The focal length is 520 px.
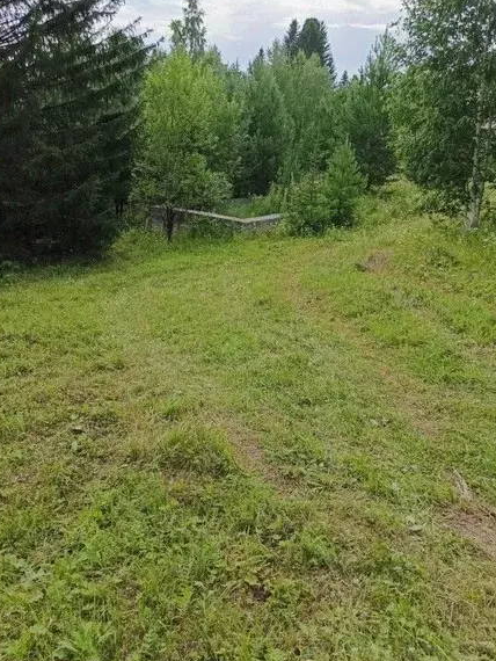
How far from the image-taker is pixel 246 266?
947 cm

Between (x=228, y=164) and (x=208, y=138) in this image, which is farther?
(x=228, y=164)

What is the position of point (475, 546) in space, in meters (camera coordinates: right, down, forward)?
(1.19, 1.13, 2.77)

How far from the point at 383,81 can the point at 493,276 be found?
1323 centimetres

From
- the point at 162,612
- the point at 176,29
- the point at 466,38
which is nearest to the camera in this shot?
the point at 162,612

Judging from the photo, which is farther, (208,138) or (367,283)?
(208,138)

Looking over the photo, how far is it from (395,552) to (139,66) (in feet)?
32.8

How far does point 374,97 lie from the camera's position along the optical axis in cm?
1779

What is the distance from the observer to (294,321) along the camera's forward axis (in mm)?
6156

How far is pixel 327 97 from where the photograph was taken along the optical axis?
2172cm

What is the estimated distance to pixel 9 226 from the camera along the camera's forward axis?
877 centimetres

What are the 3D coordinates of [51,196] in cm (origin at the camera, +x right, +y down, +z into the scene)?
(-345, -235, 899)

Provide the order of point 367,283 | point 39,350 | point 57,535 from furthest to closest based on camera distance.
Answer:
point 367,283 → point 39,350 → point 57,535

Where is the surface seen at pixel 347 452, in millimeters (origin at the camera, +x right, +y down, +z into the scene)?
(656, 812, 3491)

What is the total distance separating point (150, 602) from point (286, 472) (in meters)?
1.21

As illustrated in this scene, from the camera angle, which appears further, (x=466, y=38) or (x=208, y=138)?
(x=208, y=138)

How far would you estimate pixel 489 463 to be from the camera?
350cm

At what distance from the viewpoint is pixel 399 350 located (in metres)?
5.31

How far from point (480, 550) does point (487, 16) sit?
9153mm

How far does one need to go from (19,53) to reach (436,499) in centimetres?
844

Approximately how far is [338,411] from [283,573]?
5.65 ft

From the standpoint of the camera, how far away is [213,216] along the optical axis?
12813 mm

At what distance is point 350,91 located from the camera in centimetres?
1866
